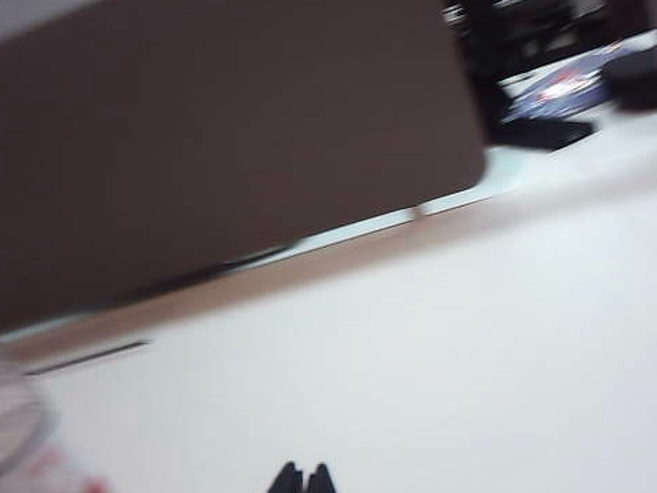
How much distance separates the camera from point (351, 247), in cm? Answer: 74.7
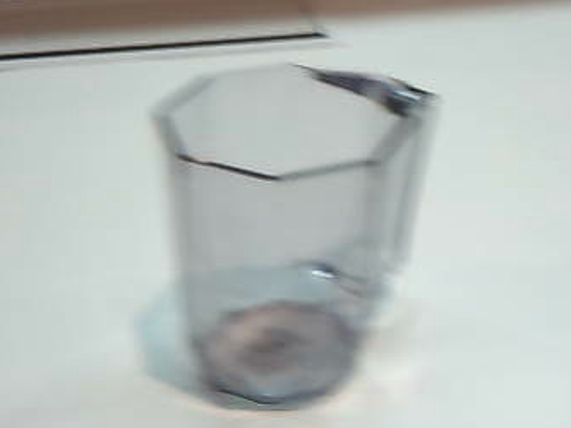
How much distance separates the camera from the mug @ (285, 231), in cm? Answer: 23.6
